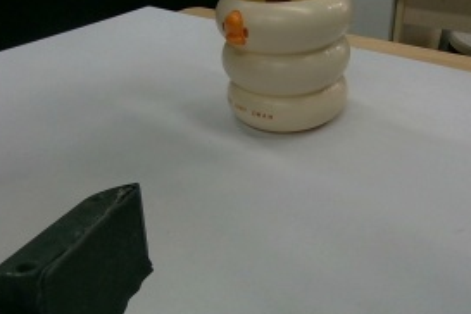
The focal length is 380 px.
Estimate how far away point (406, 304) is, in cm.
18.0
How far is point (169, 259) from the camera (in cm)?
20.9
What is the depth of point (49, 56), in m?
0.48
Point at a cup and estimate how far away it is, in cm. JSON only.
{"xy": [285, 54], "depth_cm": 26.2}
